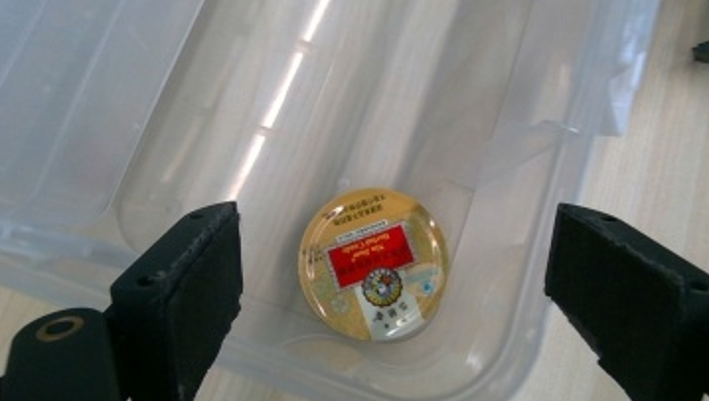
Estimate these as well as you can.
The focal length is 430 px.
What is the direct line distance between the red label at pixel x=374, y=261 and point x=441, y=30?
Somewhere around 0.142 m.
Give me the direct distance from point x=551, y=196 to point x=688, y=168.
Just about 0.081 m.
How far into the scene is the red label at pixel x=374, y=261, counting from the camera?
Around 0.198 m.
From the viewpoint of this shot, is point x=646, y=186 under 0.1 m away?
no
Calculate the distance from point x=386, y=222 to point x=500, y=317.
~0.082 m
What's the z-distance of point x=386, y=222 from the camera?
Around 0.201 m.
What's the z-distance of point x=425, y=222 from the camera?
Maybe 0.202 m.
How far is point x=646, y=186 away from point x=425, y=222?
Around 0.134 m.
